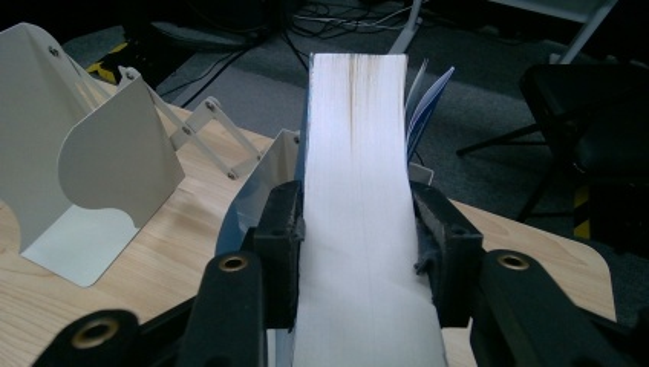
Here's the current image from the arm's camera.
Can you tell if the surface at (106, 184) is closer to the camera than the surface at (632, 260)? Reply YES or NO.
YES
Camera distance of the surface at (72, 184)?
0.24 m
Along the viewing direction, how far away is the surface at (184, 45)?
1.56 m
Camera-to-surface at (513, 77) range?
1.64 m
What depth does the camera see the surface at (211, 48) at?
1.59 m
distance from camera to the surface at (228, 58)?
1.59 m
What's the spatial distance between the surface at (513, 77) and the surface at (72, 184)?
1.87 m
